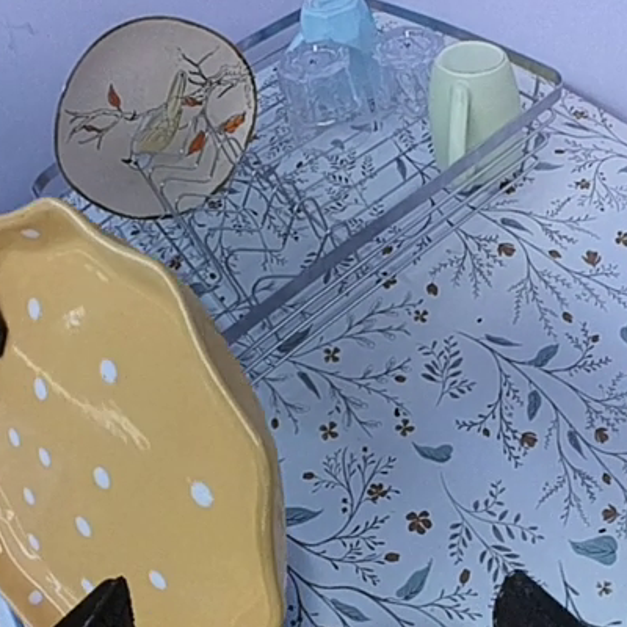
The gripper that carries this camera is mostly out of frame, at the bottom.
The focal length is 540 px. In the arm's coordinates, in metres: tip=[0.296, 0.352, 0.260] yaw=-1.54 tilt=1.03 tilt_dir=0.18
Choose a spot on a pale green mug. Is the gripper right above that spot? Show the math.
Pale green mug: pixel (475, 91)
Going straight down, the gripper lands at: (411, 622)
Gap right in the image ≈ 0.103 m
Gap up in the image ≈ 0.336 m
Image right, in the arm's axes = (cos(yaw), sin(yaw)) = (cos(-1.54), sin(-1.54)) = (0.031, -1.000)
Image up, in the arm's axes = (-sin(yaw), cos(yaw)) = (1.000, 0.031)
Move = gap right * image right + gap up * image up = 0.103 * (0.031, -1.000) + 0.336 * (1.000, 0.031) = (0.339, -0.093) m
New position = tip + move = (0.296, 0.352) + (0.339, -0.093) = (0.635, 0.259) m
Length of the move = sqrt(0.339^2 + (-0.093)^2) = 0.352 m
Lined up (within 0.02 m)? 0.352 >= 0.02, so no
